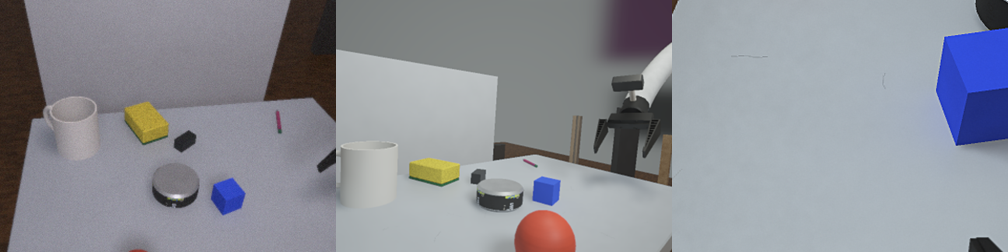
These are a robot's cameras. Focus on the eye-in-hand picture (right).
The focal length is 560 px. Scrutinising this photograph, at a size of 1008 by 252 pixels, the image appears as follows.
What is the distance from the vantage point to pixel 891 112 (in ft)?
1.033

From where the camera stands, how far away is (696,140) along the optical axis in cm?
30.5

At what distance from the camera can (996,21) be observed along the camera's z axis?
1.112ft

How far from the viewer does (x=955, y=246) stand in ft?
0.858

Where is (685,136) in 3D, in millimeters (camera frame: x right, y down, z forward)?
(-86, 6, 307)

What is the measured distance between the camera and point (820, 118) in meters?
0.313

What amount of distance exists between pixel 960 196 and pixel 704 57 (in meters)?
0.176

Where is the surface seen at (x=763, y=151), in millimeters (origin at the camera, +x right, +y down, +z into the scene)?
(-41, 13, 299)

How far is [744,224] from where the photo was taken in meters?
0.270

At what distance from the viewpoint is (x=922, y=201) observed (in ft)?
0.910

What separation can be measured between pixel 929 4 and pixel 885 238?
0.572 ft

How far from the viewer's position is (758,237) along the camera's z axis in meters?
0.266

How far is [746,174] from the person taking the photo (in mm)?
290

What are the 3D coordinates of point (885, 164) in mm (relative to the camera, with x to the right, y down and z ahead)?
(23, 20, 292)
